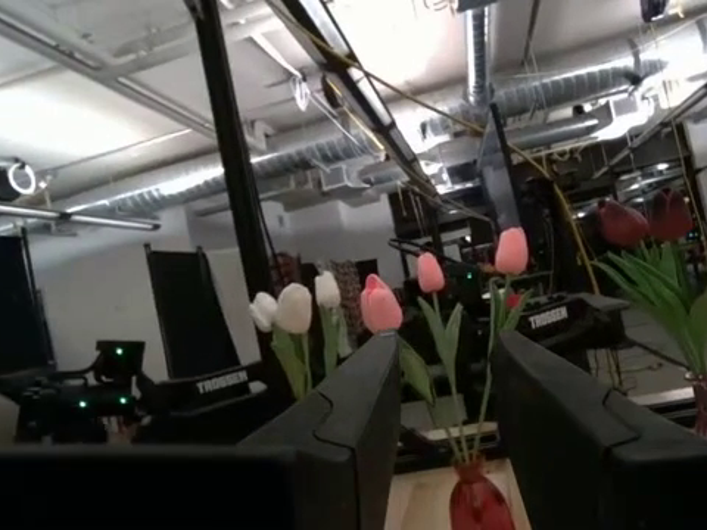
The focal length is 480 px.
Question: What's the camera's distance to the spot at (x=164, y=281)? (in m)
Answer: 3.48

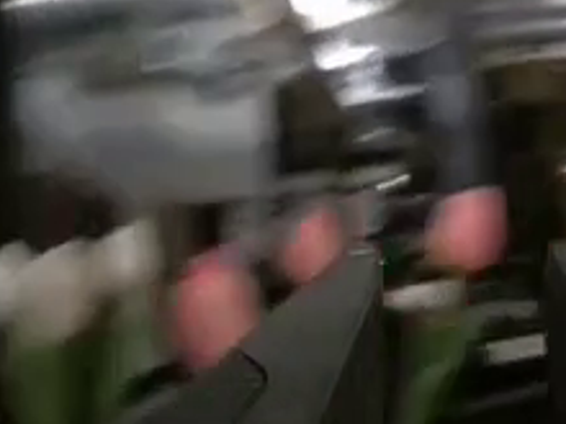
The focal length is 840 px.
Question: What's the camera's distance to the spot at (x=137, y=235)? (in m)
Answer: 0.60

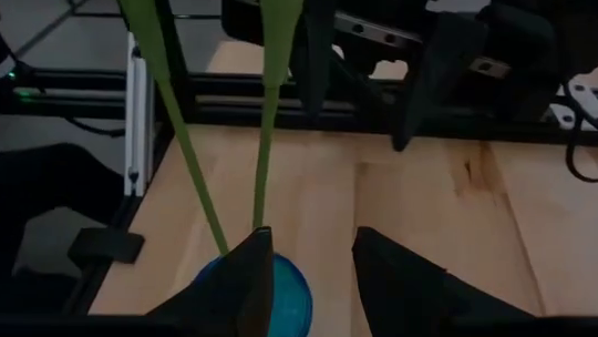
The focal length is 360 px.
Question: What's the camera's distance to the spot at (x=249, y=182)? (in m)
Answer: 0.33

